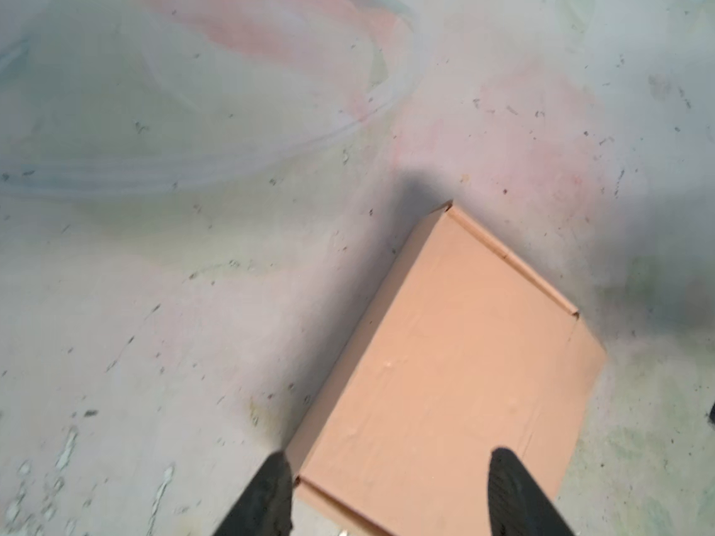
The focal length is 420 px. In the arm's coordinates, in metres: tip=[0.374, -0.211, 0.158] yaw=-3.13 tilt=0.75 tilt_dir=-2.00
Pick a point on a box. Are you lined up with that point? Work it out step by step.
Box: at (472, 358)
Going straight down, the gripper lands at: (279, 379)
Gap right in the picture ≈ 0.094 m
Gap up in the picture ≈ 0.011 m
Picture right, in the arm's axes = (cos(yaw), sin(yaw)) = (cos(-3.13), sin(-3.13)) = (-1.000, -0.012)
Picture up, in the arm's axes = (-sin(yaw), cos(yaw)) = (0.012, -1.000)
Move = gap right × picture right + gap up × picture up = 0.094 × (-1.000, -0.012) + 0.011 × (0.012, -1.000) = (-0.094, -0.012) m
Target = tip + move = (0.374, -0.211) + (-0.094, -0.012) = (0.280, -0.223) m
Length of the move = √((-0.094)² + (-0.012)²) = 0.095 m
Lined up (within 0.02 m)? 0.095 ≥ 0.02, so no
